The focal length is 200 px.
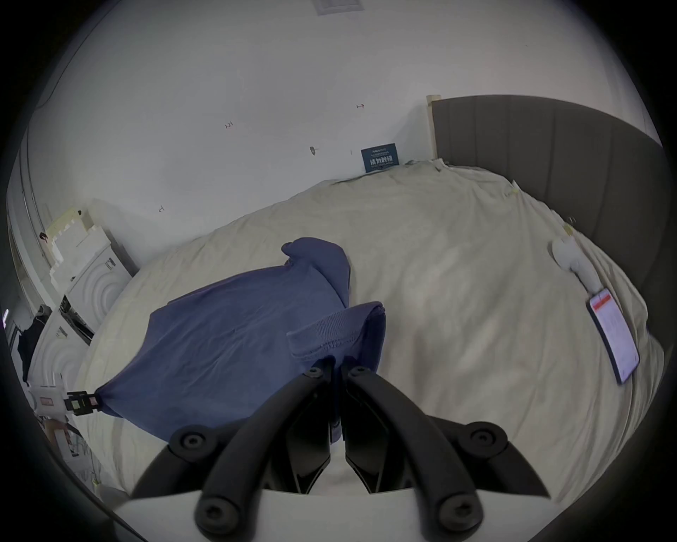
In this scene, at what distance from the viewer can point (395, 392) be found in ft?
0.219

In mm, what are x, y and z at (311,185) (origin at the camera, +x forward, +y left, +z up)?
(943, 140, 435)

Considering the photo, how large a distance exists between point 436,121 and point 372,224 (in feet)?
2.263

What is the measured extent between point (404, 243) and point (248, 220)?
714 millimetres

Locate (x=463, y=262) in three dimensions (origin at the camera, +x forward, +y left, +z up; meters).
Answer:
(0.293, -0.208, 0.016)

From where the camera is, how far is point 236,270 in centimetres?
48.2

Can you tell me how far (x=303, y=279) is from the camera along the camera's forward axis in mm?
334

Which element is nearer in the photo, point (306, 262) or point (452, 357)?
point (452, 357)

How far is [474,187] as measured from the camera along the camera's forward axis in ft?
1.469

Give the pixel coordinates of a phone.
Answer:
(611, 333)

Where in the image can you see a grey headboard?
[549,153]

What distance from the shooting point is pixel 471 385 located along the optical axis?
0.558 feet

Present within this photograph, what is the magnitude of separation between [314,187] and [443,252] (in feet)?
2.476

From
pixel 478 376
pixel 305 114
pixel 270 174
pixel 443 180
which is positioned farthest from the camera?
pixel 270 174

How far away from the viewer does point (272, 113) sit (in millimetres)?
701

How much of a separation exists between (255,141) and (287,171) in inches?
8.92

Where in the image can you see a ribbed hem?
(329,327)

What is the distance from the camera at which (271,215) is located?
0.756 metres

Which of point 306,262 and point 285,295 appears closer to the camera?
point 285,295

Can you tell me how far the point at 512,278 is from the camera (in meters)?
0.237
